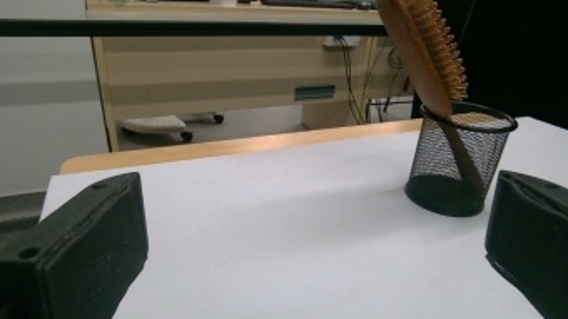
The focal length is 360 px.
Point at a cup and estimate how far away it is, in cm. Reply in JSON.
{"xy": [461, 139], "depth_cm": 33.6}
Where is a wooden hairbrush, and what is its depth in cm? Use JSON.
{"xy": [411, 19], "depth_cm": 29.6}
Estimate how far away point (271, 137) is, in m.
0.595
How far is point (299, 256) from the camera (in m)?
0.304
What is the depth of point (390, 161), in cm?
48.7
